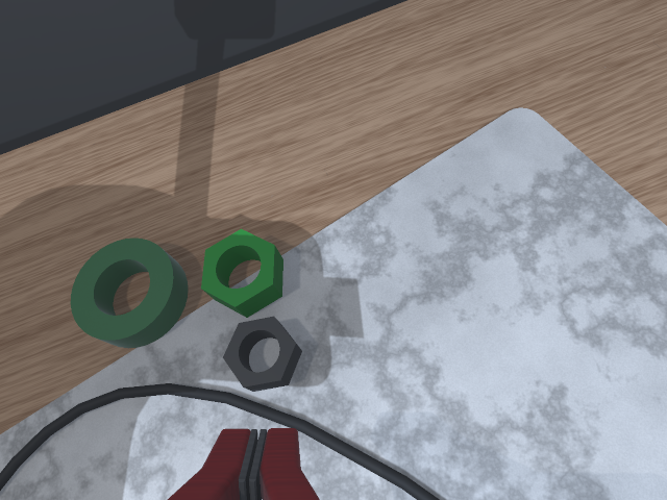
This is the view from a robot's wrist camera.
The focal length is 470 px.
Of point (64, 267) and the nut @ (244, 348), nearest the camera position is the nut @ (244, 348).
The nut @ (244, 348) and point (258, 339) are 0.011m apart.
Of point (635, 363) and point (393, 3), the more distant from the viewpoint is point (393, 3).
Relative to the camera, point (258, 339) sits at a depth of 0.247m.
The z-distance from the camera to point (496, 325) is 0.236m.
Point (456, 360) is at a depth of 0.232m.
